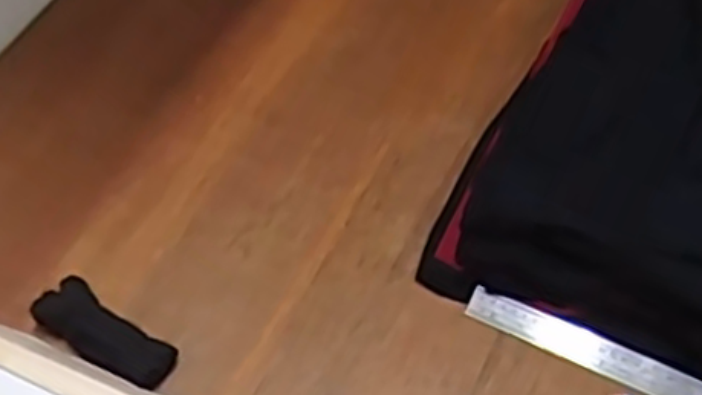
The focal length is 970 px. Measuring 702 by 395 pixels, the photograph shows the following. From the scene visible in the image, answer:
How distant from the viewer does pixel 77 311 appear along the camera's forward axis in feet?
2.730

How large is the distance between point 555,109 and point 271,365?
38.2 cm

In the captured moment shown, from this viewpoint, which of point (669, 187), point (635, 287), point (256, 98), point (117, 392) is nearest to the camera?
point (117, 392)

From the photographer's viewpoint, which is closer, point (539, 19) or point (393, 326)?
point (393, 326)

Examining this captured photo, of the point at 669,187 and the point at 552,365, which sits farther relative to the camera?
the point at 669,187

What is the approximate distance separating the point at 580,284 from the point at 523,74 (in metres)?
0.290

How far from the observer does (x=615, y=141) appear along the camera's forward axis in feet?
3.061

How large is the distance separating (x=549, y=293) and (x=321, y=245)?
21.3 cm

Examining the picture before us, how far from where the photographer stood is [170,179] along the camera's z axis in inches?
37.30

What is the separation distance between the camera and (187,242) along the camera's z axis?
2.903ft

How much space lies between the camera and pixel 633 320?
0.803 metres

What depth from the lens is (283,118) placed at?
3.259 ft

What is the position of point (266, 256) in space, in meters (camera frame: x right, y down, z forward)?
(-0.075, 0.053, 0.878)

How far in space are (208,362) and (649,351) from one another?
370mm

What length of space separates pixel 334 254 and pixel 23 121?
357 mm

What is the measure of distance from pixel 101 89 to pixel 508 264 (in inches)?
18.30

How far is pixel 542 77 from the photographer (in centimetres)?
99.5

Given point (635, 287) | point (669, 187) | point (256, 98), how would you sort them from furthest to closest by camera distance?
point (256, 98) > point (669, 187) > point (635, 287)

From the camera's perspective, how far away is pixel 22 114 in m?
1.012

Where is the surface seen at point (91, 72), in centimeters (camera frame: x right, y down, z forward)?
(-26.8, -12.9, 103.3)

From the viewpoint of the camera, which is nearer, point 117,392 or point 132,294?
point 117,392

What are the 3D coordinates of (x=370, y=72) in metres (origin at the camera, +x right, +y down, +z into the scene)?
(0.021, -0.129, 1.014)

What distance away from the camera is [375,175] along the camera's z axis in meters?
0.961
